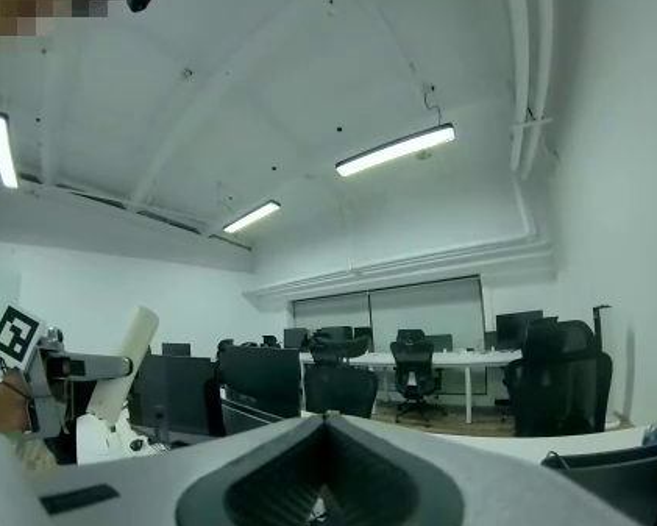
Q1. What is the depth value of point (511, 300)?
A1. I'd estimate 2.657 m.

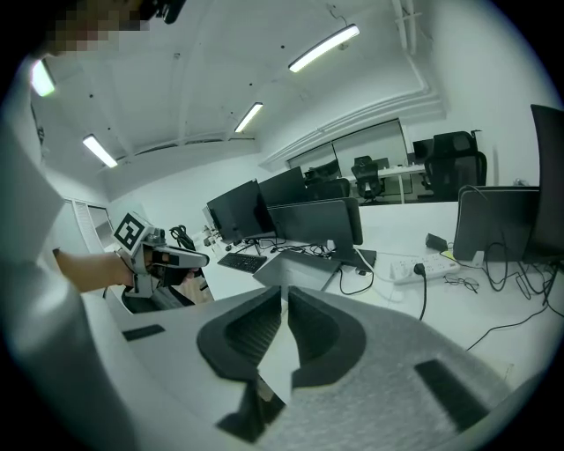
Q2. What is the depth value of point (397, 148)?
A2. I'd estimate 2.233 m.

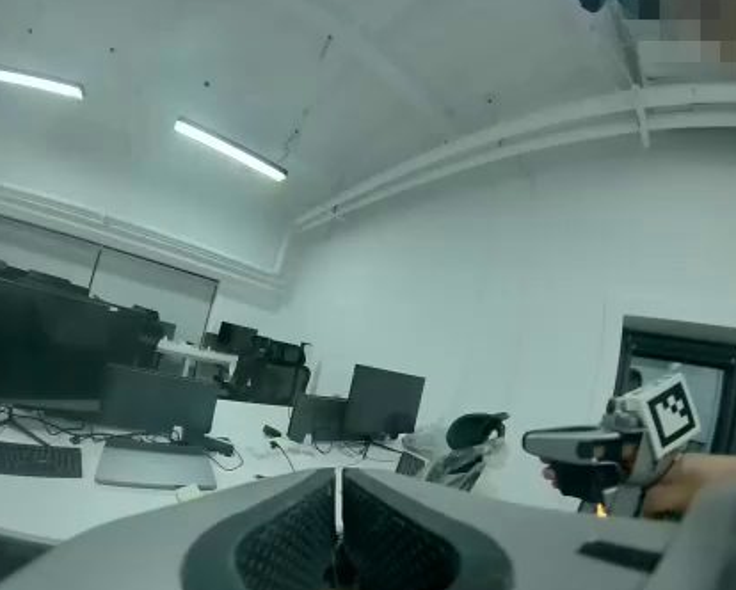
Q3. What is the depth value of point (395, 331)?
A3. I'd estimate 2.331 m.

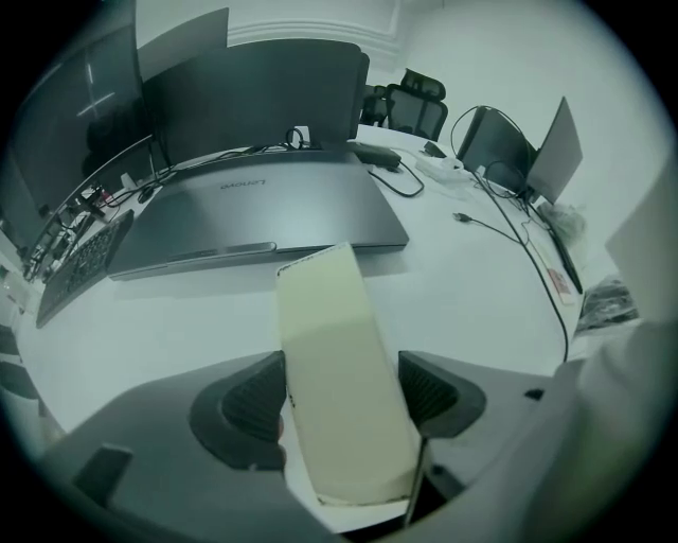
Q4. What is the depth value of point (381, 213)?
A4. I'd estimate 0.169 m.

